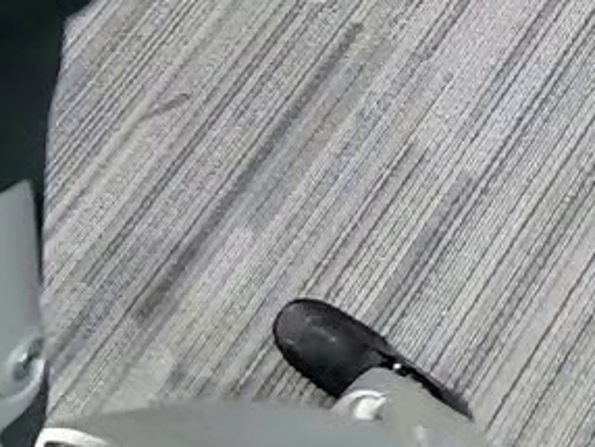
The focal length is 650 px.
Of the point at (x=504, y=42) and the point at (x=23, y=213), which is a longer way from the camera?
point at (x=504, y=42)
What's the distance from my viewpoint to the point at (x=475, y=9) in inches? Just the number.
25.1
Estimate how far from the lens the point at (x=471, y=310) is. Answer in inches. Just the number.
22.3
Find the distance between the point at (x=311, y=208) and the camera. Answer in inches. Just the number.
23.4
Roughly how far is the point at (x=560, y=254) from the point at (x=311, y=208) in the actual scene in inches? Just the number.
8.5
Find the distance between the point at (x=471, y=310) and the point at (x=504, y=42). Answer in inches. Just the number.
10.1
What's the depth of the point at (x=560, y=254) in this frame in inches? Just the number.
22.7
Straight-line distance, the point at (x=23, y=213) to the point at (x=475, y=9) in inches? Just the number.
25.4
